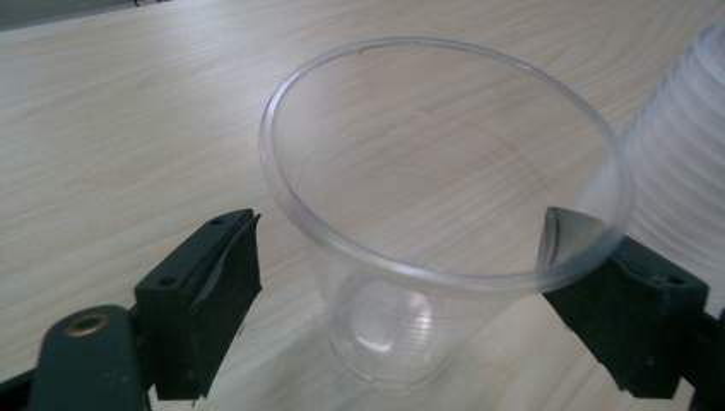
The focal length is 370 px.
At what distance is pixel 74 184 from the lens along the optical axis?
0.178 m

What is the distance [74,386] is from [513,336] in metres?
0.138

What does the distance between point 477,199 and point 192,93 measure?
18.1cm

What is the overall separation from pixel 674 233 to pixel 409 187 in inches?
4.19

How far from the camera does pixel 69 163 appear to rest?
186 mm

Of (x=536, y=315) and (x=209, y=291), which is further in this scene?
(x=536, y=315)

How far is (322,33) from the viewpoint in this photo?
0.285 metres

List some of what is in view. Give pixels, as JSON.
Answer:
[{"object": "single clear plastic cup", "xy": [377, 341]}]

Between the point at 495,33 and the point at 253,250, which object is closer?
the point at 253,250

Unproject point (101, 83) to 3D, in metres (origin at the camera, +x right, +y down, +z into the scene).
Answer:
(-0.163, -0.077, 0.230)

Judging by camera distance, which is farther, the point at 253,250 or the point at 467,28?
the point at 467,28

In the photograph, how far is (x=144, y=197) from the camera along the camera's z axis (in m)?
0.175

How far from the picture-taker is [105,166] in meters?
0.186

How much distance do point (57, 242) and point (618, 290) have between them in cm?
20.0

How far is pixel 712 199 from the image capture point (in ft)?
0.345

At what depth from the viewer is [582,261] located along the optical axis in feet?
0.235

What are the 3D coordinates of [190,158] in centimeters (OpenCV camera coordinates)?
(-9.0, -2.5, 19.3)

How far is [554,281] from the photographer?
0.068 m
